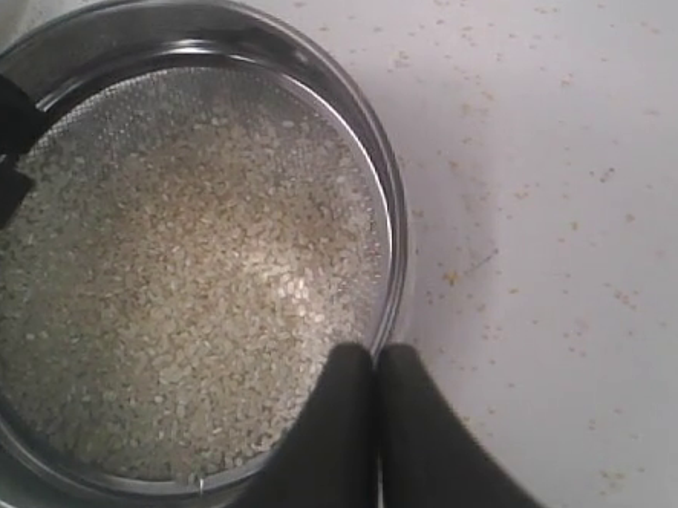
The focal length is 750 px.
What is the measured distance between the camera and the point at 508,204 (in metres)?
0.33

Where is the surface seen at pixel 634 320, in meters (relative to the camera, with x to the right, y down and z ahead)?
(0.120, 0.027, 0.306)

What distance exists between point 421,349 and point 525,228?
0.224 feet

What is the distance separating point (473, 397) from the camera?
1.007 ft

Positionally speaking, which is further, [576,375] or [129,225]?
[129,225]

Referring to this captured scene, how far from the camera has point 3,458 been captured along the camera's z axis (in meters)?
0.30

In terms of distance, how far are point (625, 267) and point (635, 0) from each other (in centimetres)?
12.6

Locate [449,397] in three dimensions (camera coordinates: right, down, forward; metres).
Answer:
(0.045, 0.058, 0.307)

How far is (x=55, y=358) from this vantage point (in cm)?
32.9

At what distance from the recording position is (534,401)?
0.996ft

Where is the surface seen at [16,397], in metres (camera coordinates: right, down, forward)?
(-0.137, 0.060, 0.329)

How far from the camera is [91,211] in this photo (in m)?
0.34

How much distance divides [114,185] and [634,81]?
23.8 cm

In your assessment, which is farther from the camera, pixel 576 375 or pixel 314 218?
pixel 314 218

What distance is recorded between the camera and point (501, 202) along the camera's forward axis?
0.33 metres

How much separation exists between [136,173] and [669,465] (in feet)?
0.83

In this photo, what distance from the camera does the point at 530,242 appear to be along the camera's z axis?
319 mm

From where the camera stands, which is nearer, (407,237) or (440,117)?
(407,237)

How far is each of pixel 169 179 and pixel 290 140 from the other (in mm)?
57

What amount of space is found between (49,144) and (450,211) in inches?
7.29

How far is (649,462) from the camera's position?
0.29 m
